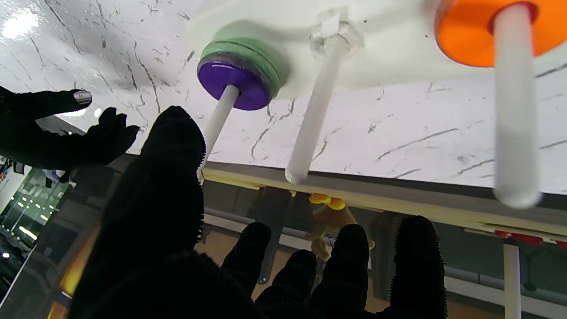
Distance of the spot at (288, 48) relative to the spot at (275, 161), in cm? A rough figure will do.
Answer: 28 cm
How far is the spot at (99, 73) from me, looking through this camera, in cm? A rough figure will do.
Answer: 34 cm
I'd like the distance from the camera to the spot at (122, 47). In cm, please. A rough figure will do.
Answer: 26 cm
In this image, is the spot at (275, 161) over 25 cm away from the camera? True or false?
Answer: true
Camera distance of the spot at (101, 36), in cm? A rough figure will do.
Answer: 26 cm
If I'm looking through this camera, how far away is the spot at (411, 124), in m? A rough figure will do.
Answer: 0.23 m
